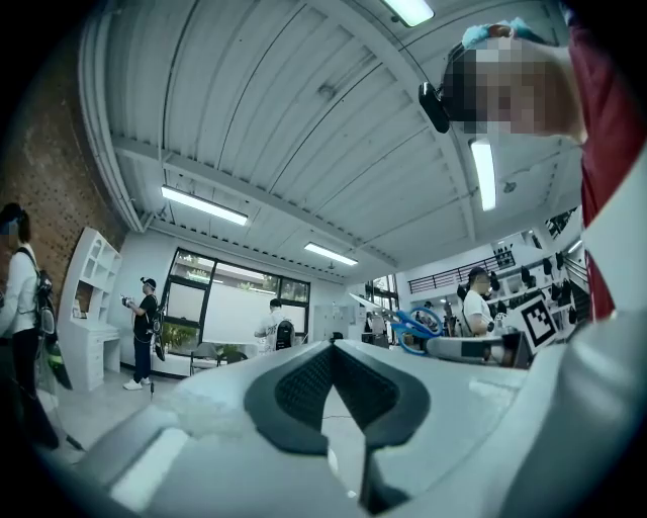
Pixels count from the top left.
[request] When you look at this photo, can you tell me which of the two, the spot at pixel (397, 278) or the spot at pixel (392, 224), is positioned farther away from the camera that took it? Answer in a sentence.
[reply] Looking at the spot at pixel (397, 278) and the spot at pixel (392, 224), the one further back is the spot at pixel (397, 278).
[request] how far behind the spot at pixel (419, 213), depth-wise, is the spot at pixel (347, 243)? Answer in a sentence.
[reply] Depth-wise, the spot at pixel (347, 243) exceeds the spot at pixel (419, 213) by 0.53m.
[request] From where this photo was taken, how far away is the spot at pixel (314, 283)? Answer in a sentence.
[reply] The spot at pixel (314, 283) sits 4.43m from the camera.
[request] Camera-to-spot at pixel (204, 349) range? Answer in a sentence.
[reply] The spot at pixel (204, 349) has a depth from the camera of 2.06m.
